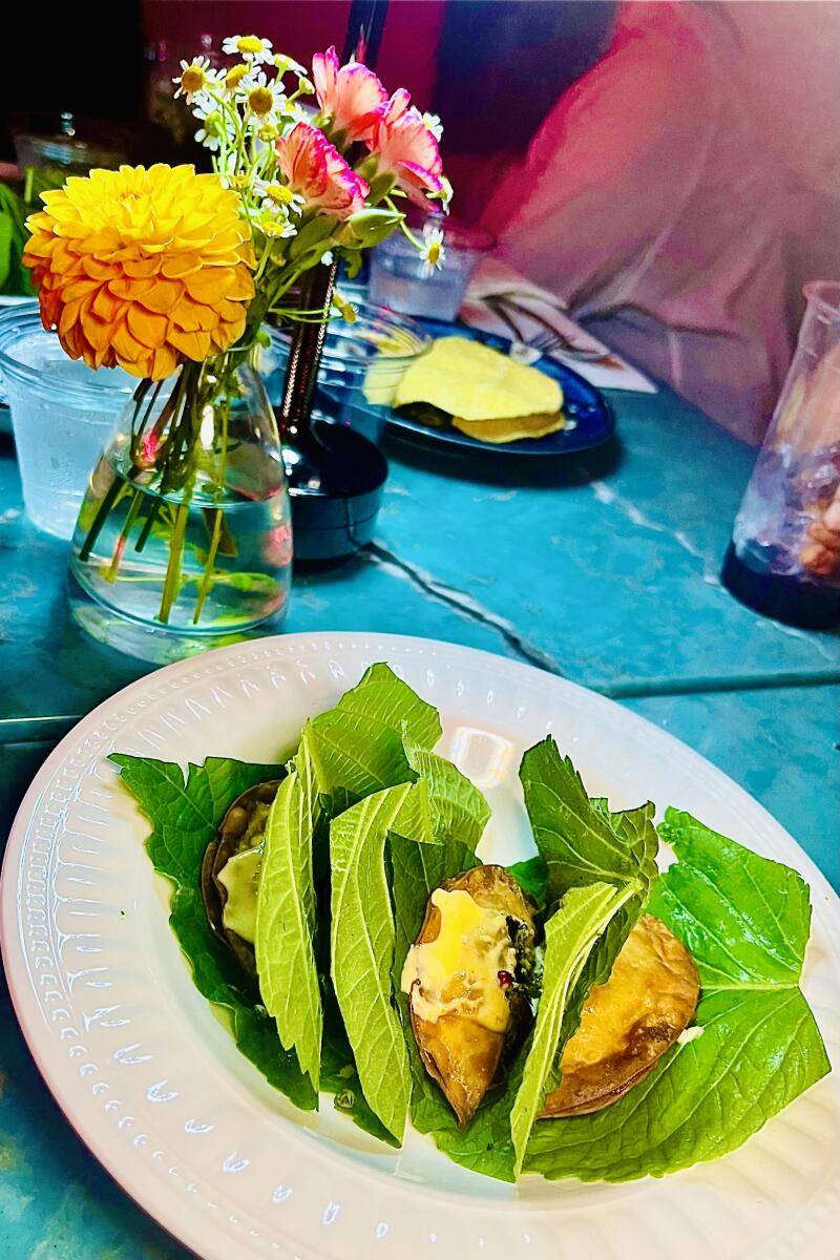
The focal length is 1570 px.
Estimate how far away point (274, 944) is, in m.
0.559
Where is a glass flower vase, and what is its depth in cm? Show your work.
Position in the image: (187, 517)
Edge pixels: (149, 657), (227, 353)
Apparent size = sqrt((227 - 149)**2 + (657 - 353)**2) = 314 px
Physical size ~ 14.4 cm
Distance = focal length * physical size / apparent size = 1570 * 14.4 / 314 = 72.0 cm
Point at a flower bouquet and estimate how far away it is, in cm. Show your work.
Position in the image: (212, 317)
Edge pixels: (131, 615), (292, 61)
Apparent size = sqrt((292 - 131)**2 + (615 - 61)**2) = 577 px
Physical size ~ 23.4 cm
Distance = focal length * physical size / apparent size = 1570 * 23.4 / 577 = 63.7 cm
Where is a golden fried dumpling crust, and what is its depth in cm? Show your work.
Position in the image: (466, 982)
Edge pixels: (459, 1120), (481, 865)
Apparent size = sqrt((481 - 459)**2 + (1120 - 865)**2) = 256 px
Physical size ~ 9.3 cm
Distance = focal length * physical size / apparent size = 1570 * 9.3 / 256 = 57.0 cm
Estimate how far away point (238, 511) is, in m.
0.718
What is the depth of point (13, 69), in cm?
89.9
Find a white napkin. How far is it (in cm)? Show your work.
Position in the image: (553, 316)
Edge pixels: (473, 278), (654, 392)
Apparent size = sqrt((654 - 473)**2 + (392 - 278)**2) = 214 px
Physical size ~ 16.2 cm
Distance = focal length * physical size / apparent size = 1570 * 16.2 / 214 = 118.9 cm
